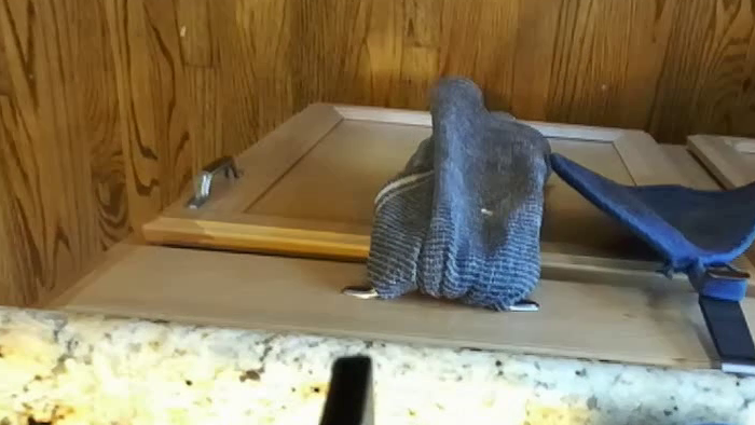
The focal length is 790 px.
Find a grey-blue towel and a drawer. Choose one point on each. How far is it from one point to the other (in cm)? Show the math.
Grey-blue towel: at (460, 202), depth ≈ 53.3 cm
Drawer: at (256, 289), depth ≈ 51.2 cm
Offset in the image plane ≈ 14.5 cm
Depth offset = 53.3 − 51.2 = 2.1 cm
Distance = √(offset in the image plane² + depth offset²) = √(14.5² + 2.1²) = 14.7 cm
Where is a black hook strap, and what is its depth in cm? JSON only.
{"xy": [728, 333], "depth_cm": 46.1}
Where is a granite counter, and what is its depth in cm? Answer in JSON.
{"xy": [105, 397], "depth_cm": 41.9}
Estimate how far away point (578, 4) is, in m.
1.186
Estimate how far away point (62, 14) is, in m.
1.265
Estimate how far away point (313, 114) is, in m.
1.080
